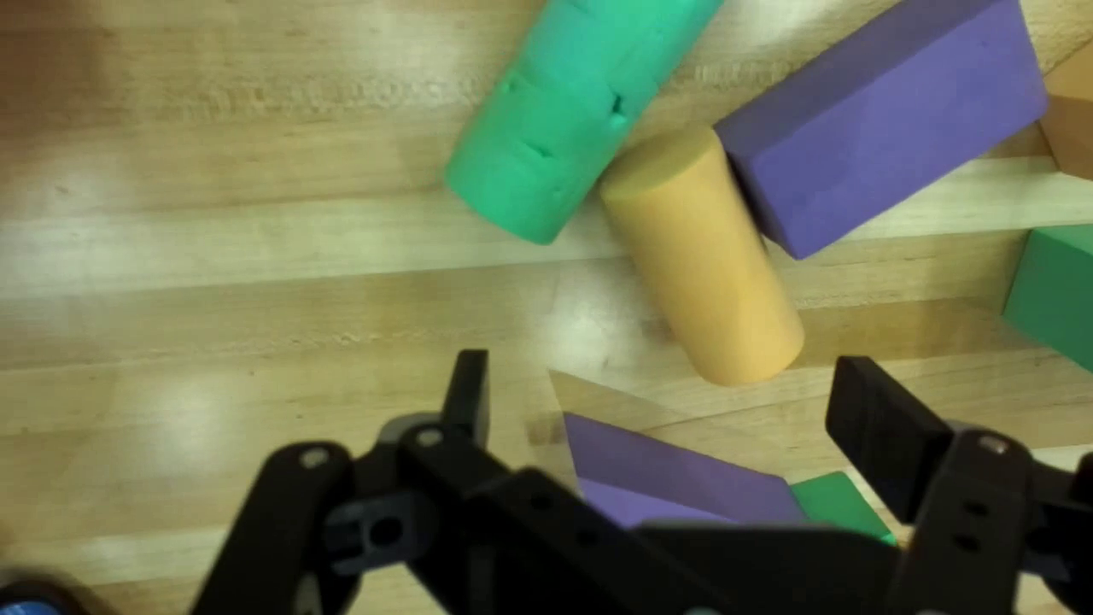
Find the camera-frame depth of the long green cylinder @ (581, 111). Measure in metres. 0.156 m.
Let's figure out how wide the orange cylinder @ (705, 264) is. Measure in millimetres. 35 mm.
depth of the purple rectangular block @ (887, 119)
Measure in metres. 0.161 m.
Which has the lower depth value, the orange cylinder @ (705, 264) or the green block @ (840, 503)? The orange cylinder.
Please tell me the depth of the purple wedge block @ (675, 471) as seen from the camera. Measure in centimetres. 23.4 cm.
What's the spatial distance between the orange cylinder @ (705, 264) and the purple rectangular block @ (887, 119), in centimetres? 5.8 cm.
